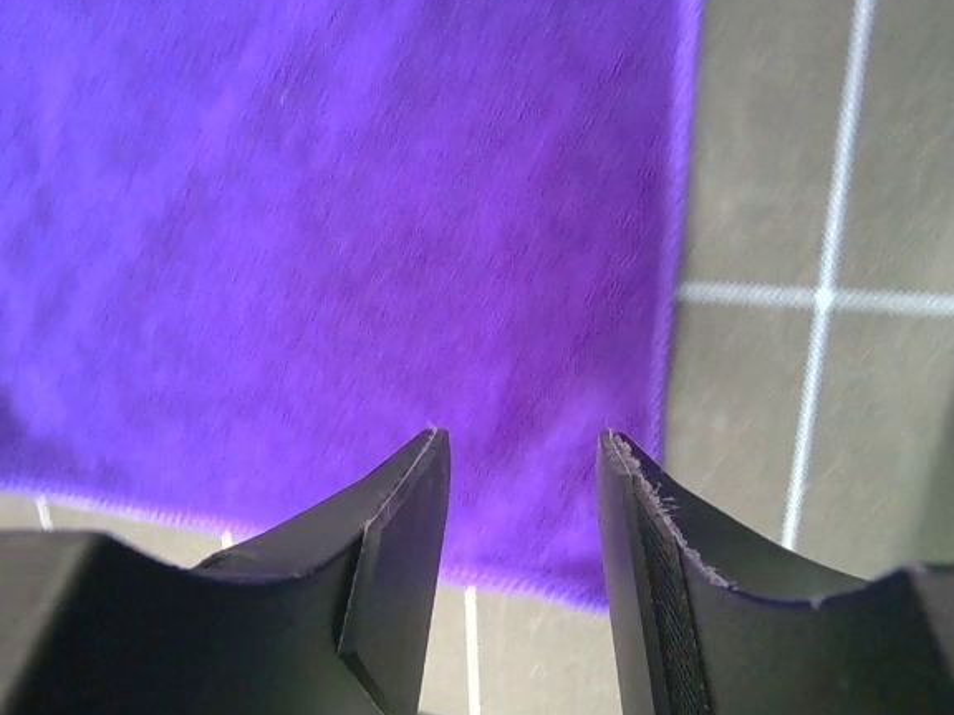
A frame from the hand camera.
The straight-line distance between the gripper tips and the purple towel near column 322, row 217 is 11 cm.
